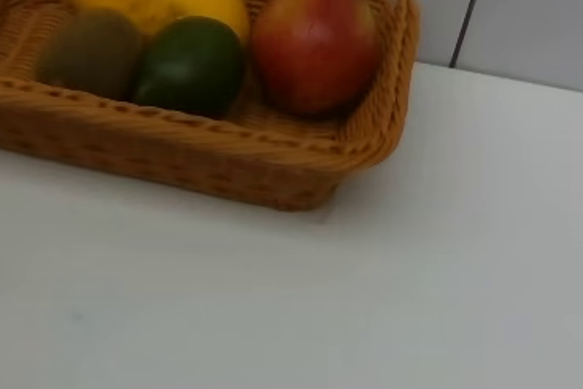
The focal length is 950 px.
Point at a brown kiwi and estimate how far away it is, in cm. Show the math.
Location: (91, 54)
Edges: (50, 40), (137, 60)
Size in pixels = sqrt((137 - 50)^2 + (60 - 40)^2) = 89 px
Real size ≈ 5.1 cm
Distance from the camera = focal length * real size / size in pixels = 950 * 5.1 / 89 = 54.4 cm
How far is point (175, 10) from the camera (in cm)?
59.9
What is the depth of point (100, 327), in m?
0.489
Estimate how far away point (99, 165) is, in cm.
56.3
